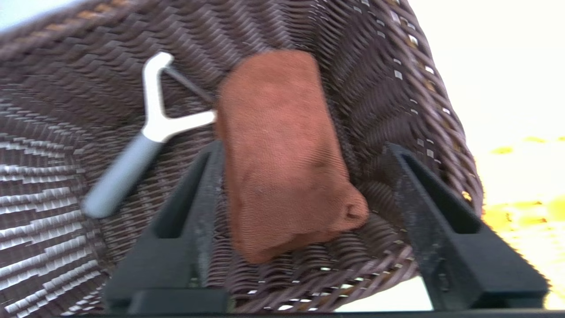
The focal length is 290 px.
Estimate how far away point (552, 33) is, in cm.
23.9
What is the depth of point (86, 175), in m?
0.256
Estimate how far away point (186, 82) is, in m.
0.225
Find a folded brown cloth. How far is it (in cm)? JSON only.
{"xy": [278, 150], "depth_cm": 16.8}
